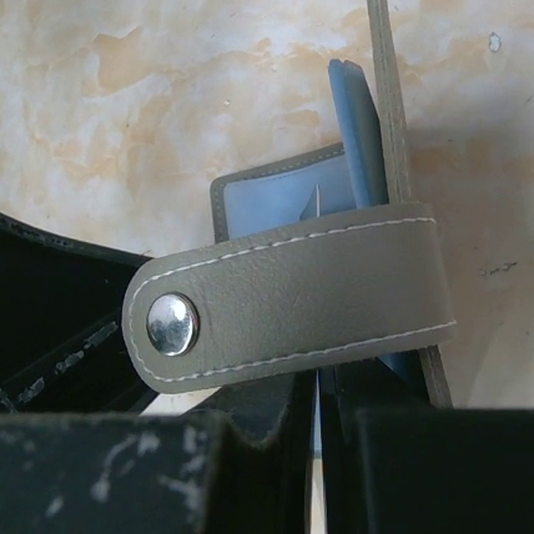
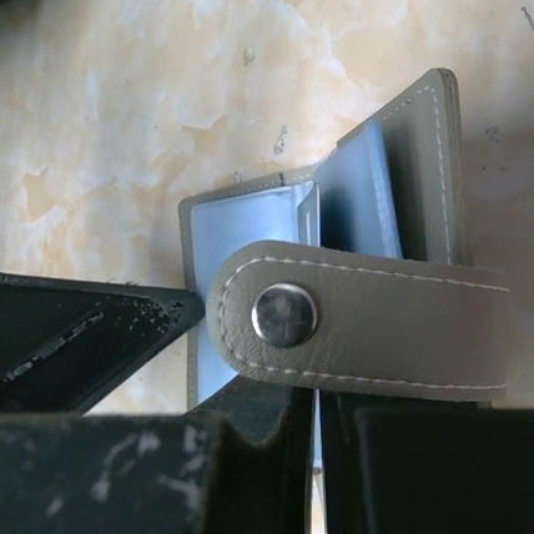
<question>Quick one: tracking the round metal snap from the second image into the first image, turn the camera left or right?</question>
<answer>Left.</answer>
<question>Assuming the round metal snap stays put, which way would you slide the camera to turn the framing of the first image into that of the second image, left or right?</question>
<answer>Left.</answer>
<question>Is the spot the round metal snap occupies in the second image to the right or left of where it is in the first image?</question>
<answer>Right.</answer>
